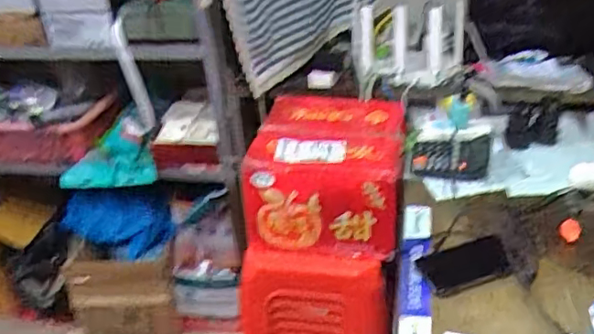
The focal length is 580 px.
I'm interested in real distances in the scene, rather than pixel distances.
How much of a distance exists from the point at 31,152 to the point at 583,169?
56.00 inches

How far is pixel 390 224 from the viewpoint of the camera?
3.568 ft

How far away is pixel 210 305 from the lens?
1.81 meters

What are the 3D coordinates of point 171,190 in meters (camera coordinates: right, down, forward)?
(-0.361, 0.069, 1.684)

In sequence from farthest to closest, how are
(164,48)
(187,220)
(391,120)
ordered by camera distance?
1. (187,220)
2. (164,48)
3. (391,120)

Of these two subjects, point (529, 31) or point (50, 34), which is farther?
point (529, 31)

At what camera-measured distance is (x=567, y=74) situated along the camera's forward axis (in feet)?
4.52

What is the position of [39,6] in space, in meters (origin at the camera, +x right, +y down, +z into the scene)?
(-0.699, -0.435, 1.613)

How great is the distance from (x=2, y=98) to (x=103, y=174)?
1.479 ft

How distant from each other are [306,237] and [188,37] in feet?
2.11

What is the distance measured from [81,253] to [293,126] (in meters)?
1.01

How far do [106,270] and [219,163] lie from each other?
0.57 m

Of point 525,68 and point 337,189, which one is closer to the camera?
point 337,189

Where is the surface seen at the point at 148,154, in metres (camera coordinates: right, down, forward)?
(-0.402, -0.034, 1.588)

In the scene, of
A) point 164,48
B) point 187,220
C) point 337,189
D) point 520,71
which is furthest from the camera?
point 187,220

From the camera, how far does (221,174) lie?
1.57 m

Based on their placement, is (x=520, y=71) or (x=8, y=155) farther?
(x=8, y=155)

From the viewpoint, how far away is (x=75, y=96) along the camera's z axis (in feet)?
5.65

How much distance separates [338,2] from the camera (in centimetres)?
167.8

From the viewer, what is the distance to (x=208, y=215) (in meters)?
1.69

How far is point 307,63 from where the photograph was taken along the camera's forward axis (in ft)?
4.87

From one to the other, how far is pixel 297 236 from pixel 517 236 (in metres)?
0.42

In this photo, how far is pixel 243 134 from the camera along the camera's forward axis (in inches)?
63.78
